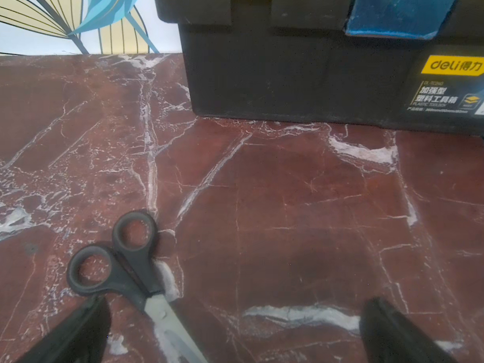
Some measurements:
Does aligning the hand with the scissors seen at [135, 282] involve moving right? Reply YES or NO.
NO
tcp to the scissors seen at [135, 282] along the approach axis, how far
6.2 centimeters
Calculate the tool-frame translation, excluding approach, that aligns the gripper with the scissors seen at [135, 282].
left: 6.7 centimeters, down: 6.2 centimeters
